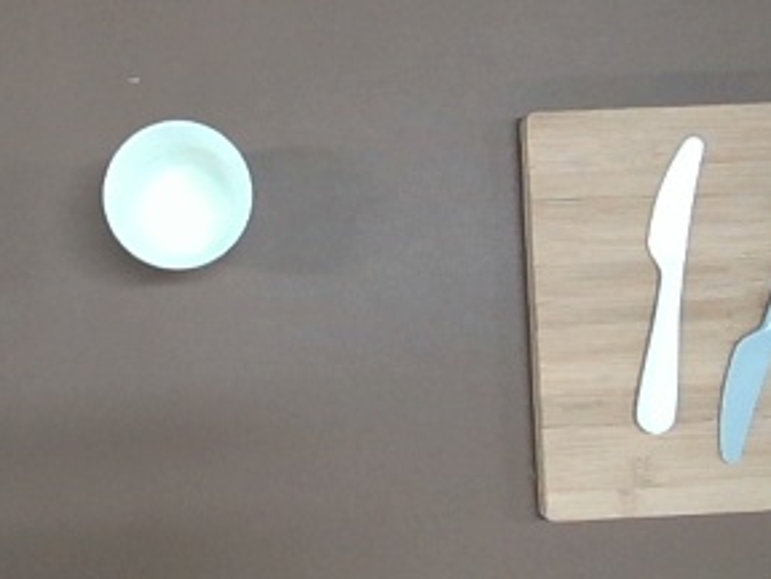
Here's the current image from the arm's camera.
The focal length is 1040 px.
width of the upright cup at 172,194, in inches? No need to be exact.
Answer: 3 inches.
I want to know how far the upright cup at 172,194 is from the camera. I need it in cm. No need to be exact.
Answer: 56 centimetres.
